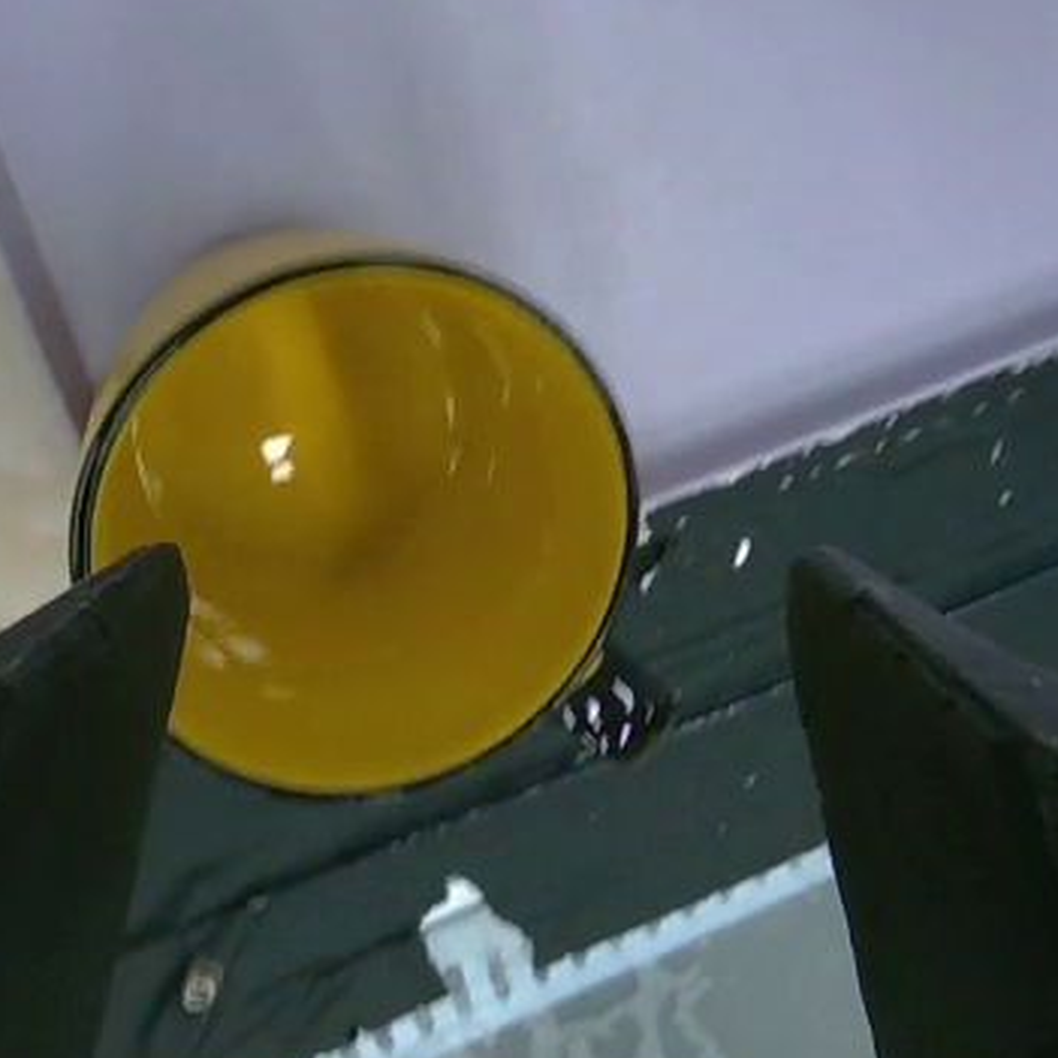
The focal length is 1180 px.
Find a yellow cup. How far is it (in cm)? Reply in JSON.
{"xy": [381, 453], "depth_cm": 25.8}
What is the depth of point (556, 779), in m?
0.30
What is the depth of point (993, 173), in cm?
29.6
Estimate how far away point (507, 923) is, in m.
0.30
